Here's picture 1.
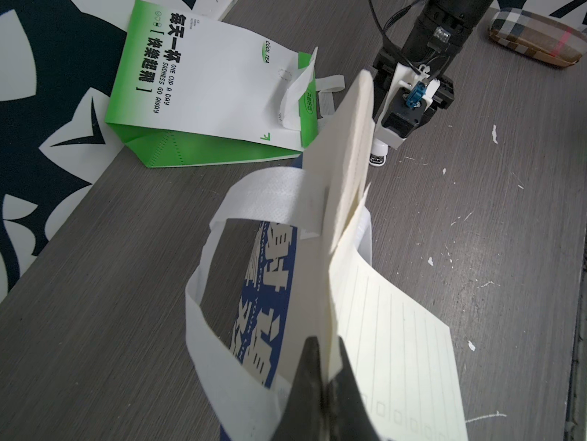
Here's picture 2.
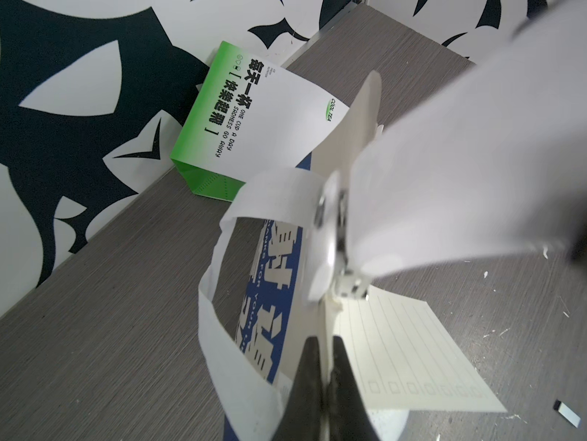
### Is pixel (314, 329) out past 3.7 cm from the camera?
Yes

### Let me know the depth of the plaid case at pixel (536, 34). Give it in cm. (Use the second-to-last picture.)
Estimated at 37.9 cm.

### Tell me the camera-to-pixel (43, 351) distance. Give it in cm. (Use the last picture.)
35.6 cm or so.

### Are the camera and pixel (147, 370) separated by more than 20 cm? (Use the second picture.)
Yes

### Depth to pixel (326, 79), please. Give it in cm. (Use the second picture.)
That's 49.0 cm.

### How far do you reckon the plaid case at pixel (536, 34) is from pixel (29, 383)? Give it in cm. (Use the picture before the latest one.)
Roughly 89.3 cm in a straight line.

